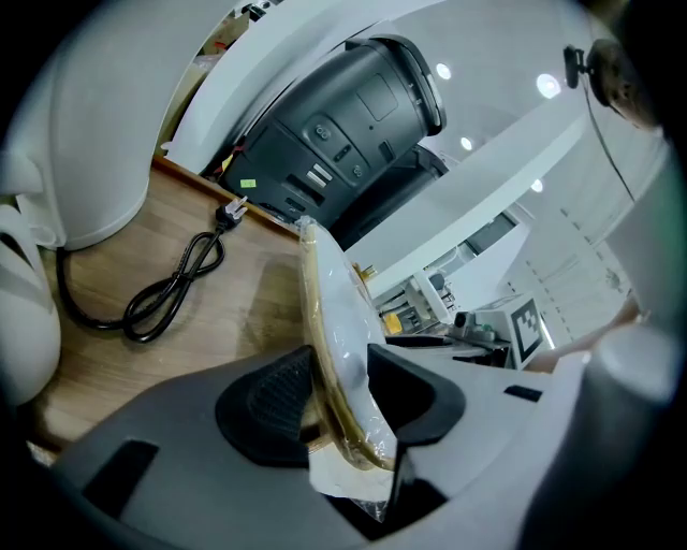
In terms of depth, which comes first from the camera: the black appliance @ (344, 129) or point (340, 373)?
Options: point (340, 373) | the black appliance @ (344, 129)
point (340, 373)
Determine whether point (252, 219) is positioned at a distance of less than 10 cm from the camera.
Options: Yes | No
No
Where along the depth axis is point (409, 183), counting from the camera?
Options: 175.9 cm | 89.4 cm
89.4 cm
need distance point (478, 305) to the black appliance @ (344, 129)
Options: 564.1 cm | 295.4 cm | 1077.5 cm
564.1 cm
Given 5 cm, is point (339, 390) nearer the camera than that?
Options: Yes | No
No
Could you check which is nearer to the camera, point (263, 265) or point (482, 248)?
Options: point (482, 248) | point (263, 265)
point (263, 265)
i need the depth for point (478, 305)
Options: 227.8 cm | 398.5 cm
398.5 cm
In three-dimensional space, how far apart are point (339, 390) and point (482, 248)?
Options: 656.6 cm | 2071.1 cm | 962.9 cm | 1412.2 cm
656.6 cm
